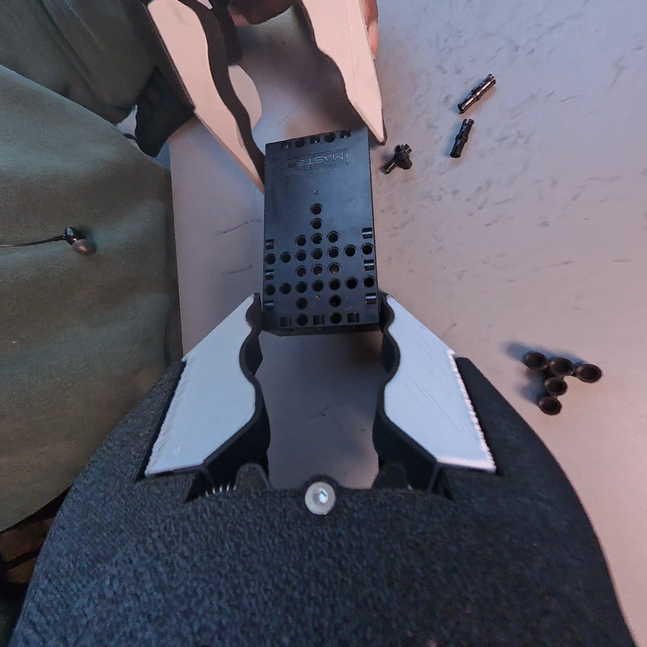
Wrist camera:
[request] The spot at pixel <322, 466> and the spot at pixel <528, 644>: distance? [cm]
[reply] About 14.9 cm
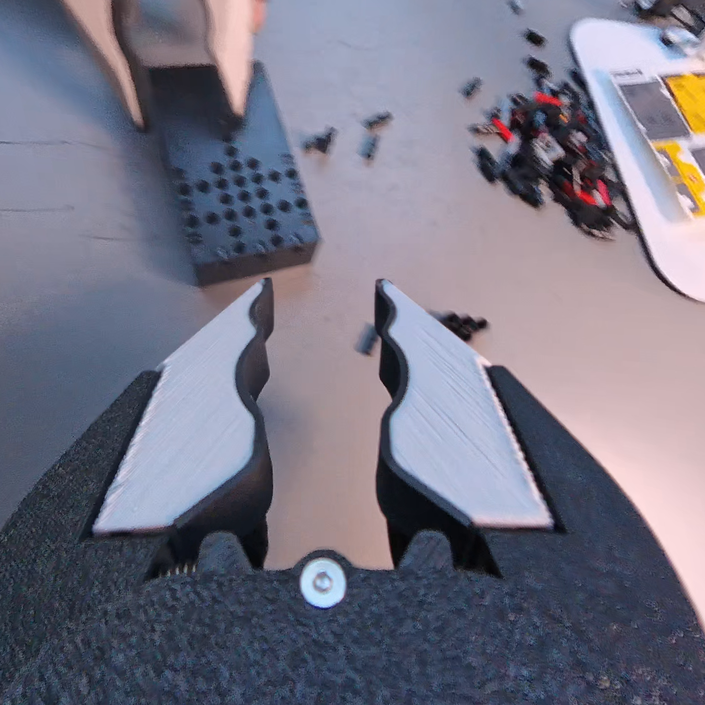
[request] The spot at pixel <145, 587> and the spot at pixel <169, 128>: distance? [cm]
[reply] About 18.4 cm
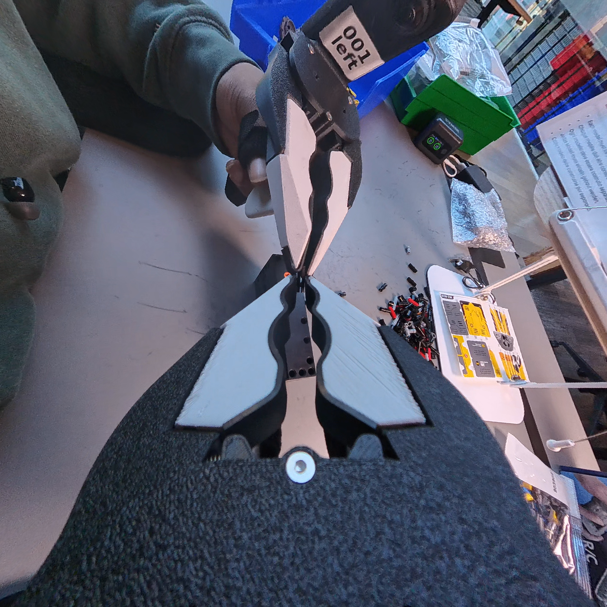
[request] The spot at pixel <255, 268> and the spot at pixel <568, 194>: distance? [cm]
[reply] About 33.8 cm
